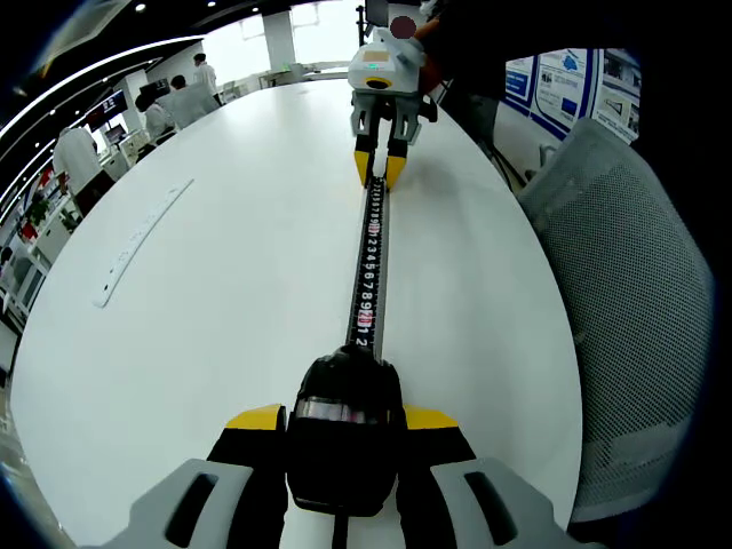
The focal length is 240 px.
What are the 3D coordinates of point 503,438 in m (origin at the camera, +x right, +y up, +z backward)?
(0.114, -0.112, -0.131)

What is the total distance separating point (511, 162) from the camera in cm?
176.6

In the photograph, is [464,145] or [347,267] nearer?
[347,267]

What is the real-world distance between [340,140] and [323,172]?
0.468 feet

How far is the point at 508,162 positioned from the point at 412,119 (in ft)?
7.987

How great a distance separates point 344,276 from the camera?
0.219m

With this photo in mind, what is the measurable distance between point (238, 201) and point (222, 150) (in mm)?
297

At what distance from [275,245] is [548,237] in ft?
1.174

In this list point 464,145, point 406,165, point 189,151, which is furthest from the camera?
point 189,151

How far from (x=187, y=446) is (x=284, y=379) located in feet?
0.354

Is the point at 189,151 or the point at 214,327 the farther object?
the point at 189,151

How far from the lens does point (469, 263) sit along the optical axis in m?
0.224

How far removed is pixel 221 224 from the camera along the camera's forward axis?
275mm

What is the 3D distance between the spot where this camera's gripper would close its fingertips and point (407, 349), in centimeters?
7.5

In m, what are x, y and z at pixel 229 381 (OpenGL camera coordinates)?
(-0.097, -0.072, -0.165)

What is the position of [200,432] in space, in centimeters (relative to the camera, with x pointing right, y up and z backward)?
(-11.9, -11.2, -13.9)

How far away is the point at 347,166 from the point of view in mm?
339

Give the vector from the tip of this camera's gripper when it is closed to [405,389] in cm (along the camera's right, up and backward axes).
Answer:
(3.4, -1.2, -4.5)

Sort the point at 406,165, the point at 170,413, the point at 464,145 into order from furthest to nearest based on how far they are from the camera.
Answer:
the point at 464,145
the point at 406,165
the point at 170,413

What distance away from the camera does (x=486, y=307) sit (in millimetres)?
195

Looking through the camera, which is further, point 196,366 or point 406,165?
point 406,165

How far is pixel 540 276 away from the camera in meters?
0.212

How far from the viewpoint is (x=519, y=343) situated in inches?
6.82

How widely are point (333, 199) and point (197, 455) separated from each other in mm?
306

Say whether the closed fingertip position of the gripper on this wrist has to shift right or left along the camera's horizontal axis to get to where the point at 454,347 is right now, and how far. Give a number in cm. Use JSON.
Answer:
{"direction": "right", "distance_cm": 7.7}

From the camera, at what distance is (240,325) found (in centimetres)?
19.4

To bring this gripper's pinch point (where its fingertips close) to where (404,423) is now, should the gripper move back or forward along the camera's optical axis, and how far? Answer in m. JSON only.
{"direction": "back", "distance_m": 0.031}
